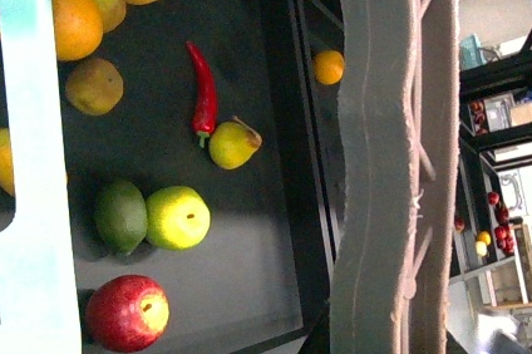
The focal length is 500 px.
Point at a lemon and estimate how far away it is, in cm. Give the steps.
Position in the image: (177, 211)
Edge pixels: (177, 186), (179, 249)
Span in pixels = sqrt((179 - 177)^2 + (249 - 186)^2) = 63 px
True span: about 7.6 cm
Depth = focal length * true span / span in pixels = 500 * 7.6 / 63 = 60.3 cm
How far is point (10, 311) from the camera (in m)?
0.214
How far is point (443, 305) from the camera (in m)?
0.072
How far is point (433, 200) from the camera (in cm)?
7.4
